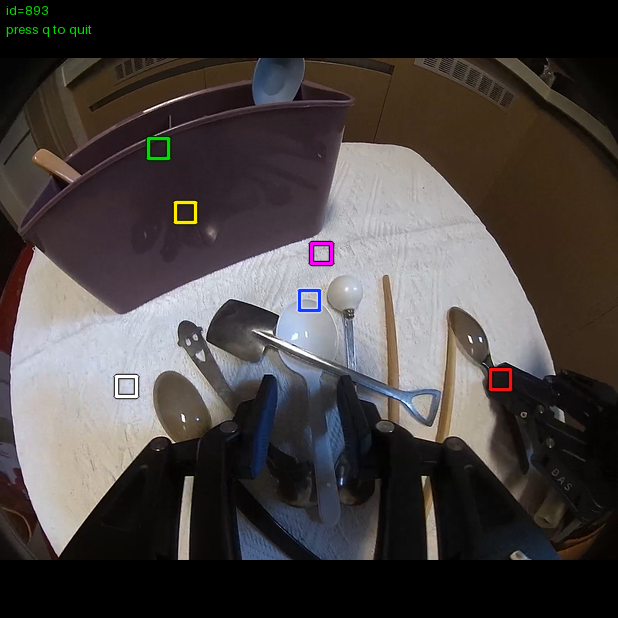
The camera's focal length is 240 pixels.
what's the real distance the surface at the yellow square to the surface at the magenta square I get 9.8 cm.
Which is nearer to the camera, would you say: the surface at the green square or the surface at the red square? The surface at the green square.
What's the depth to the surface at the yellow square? 10.0 cm from the camera.
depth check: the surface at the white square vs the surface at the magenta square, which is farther The surface at the magenta square, I'd say.
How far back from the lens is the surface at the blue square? I'd estimate 14.6 cm.
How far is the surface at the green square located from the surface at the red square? Best guess: 23.7 cm.
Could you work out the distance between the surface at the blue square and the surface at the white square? My estimate is 13.5 cm.
